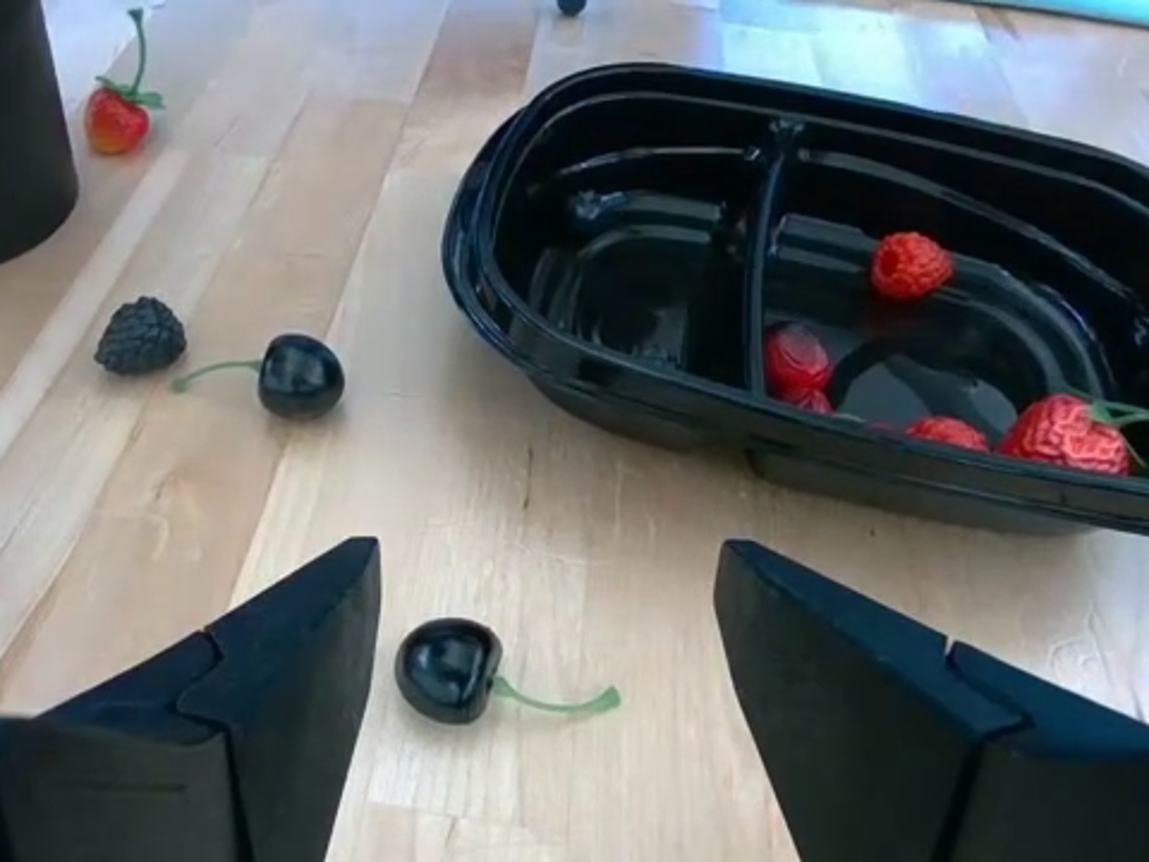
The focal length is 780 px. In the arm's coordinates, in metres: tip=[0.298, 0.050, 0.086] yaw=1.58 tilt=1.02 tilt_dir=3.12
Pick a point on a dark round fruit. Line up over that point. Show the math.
Dark round fruit: at (298, 369)
Where the gripper would land: (509, 767)
Gap right in the picture ≈ -0.063 m
Gap up in the picture ≈ 0.105 m
Picture right, in the arm's axes = (cos(yaw), sin(yaw)) = (cos(1.58), sin(1.58)) = (-0.009, 1.000)
Picture up, in the arm's axes = (-sin(yaw), cos(yaw)) = (-1.000, -0.009)
Move = gap right × picture right + gap up × picture up = -0.063 × (-0.009, 1.000) + 0.105 × (-1.000, -0.009) = (-0.104, -0.064) m
Target = tip + move = (0.298, 0.050) + (-0.104, -0.064) = (0.194, -0.014) m
Length of the move = √((-0.104)² + (-0.064)²) = 0.122 m
Lined up before the move (within 0.02 m)? 0.122 ≥ 0.02, so no
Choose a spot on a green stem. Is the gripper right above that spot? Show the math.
Green stem: at (606, 702)
Where the gripper would land: (509, 767)
Gap right in the picture ≈ 0.024 m
Gap up in the picture ≈ 0.016 m
Picture right, in the arm's axes = (cos(yaw), sin(yaw)) = (cos(1.58), sin(1.58)) = (-0.009, 1.000)
Picture up, in the arm's axes = (-sin(yaw), cos(yaw)) = (-1.000, -0.009)
Move = gap right × picture right + gap up × picture up = 0.024 × (-0.009, 1.000) + 0.016 × (-1.000, -0.009) = (-0.016, 0.024) m
Target = tip + move = (0.298, 0.050) + (-0.016, 0.024) = (0.282, 0.074) m
Length of the move = √((-0.016)² + 0.024²) = 0.029 m
Lined up (within 0.02 m)? 0.029 ≥ 0.02, so no
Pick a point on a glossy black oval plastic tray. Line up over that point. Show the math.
Glossy black oval plastic tray: at (681, 199)
Where the gripper would land: (509, 767)
Gap right in the picture ≈ 0.068 m
Gap up in the picture ≈ 0.202 m
Picture right, in the arm's axes = (cos(yaw), sin(yaw)) = (cos(1.58), sin(1.58)) = (-0.009, 1.000)
Picture up, in the arm's axes = (-sin(yaw), cos(yaw)) = (-1.000, -0.009)
Move = gap right × picture right + gap up × picture up = 0.068 × (-0.009, 1.000) + 0.202 × (-1.000, -0.009) = (-0.203, 0.066) m
Target = tip + move = (0.298, 0.050) + (-0.203, 0.066) = (0.095, 0.116) m
Length of the move = √((-0.203)² + 0.066²) = 0.213 m
Lined up before the move (within 0.02 m)? 0.213 ≥ 0.02, so no
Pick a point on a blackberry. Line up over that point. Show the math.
Blackberry: at (144, 343)
Where the gripper would land: (509, 767)
Gap right in the picture ≈ -0.113 m
Gap up in the picture ≈ 0.118 m
Picture right, in the arm's axes = (cos(yaw), sin(yaw)) = (cos(1.58), sin(1.58)) = (-0.009, 1.000)
Picture up, in the arm's axes = (-sin(yaw), cos(yaw)) = (-1.000, -0.009)
Move = gap right × picture right + gap up × picture up = -0.113 × (-0.009, 1.000) + 0.118 × (-1.000, -0.009) = (-0.117, -0.114) m
Target = tip + move = (0.298, 0.050) + (-0.117, -0.114) = (0.181, -0.064) m
Length of the move = √((-0.117)² + (-0.114)²) = 0.163 m
Lined up before the move (within 0.02 m)? 0.163 ≥ 0.02, so no
